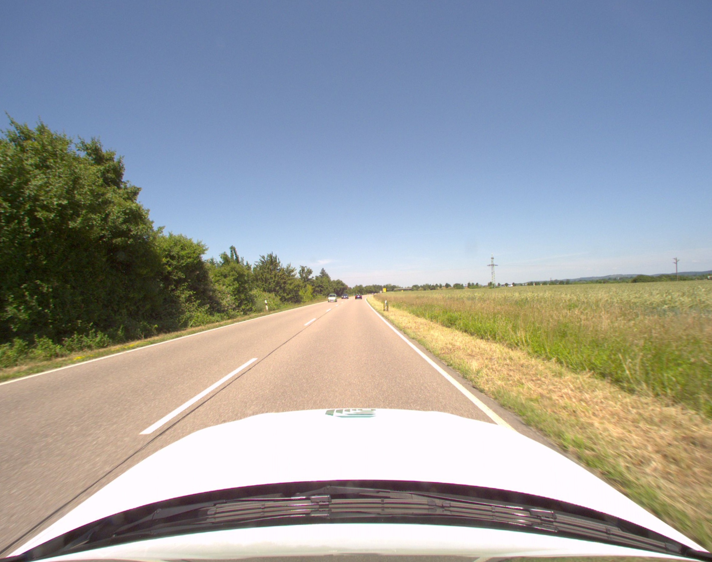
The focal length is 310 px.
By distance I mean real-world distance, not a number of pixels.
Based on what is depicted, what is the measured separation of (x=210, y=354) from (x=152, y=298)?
31.2 feet

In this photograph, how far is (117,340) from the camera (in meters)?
11.2

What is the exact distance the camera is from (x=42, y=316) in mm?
9244

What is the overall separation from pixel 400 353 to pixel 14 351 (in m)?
10.5

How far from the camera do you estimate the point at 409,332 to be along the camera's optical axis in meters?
11.2

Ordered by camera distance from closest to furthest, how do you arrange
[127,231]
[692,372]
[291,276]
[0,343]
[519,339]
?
[692,372], [519,339], [0,343], [127,231], [291,276]

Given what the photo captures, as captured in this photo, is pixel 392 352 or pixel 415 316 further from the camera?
pixel 415 316

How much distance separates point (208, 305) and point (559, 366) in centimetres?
1888

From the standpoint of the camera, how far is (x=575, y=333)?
6458 mm

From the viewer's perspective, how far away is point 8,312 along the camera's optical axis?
8516mm

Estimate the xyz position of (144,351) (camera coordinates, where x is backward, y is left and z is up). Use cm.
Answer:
(-861, 605, -198)

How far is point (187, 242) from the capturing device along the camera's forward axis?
60.8 feet

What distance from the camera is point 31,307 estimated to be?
8789 mm

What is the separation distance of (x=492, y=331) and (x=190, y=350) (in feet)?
29.0

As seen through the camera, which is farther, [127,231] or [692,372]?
[127,231]

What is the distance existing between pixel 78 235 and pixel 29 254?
162 cm

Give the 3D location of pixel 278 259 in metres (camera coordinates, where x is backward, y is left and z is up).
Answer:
(-45.56, 11.44, 3.13)

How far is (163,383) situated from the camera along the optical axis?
5.26 metres

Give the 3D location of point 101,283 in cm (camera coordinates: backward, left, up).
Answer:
(-1201, 1009, -12)

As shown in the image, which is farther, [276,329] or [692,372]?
[276,329]

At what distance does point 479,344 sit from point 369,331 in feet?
16.1

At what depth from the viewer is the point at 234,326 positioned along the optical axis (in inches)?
598

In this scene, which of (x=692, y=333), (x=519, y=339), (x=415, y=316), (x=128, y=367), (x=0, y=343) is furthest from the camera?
(x=415, y=316)
